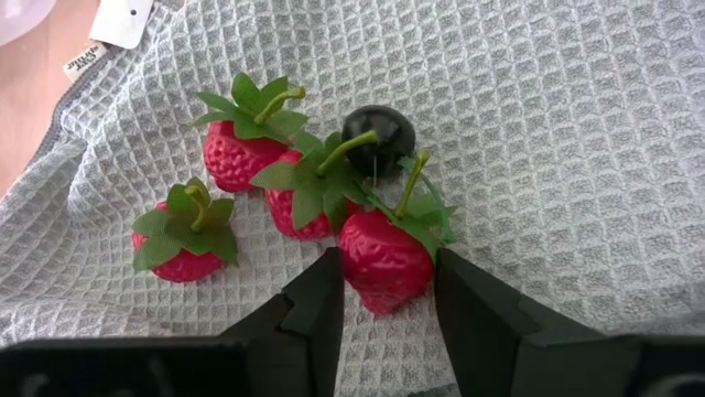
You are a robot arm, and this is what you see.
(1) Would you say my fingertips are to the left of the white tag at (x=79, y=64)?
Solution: No
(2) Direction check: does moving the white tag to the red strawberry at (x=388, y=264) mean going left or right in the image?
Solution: Right
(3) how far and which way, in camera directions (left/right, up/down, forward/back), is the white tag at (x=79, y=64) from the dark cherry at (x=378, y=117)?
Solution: Left by 15.3 cm; up by 4.6 cm; forward by 7.2 cm
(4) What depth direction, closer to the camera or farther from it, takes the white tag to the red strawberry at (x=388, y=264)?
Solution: Closer
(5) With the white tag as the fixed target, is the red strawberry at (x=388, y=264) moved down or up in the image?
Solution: Up
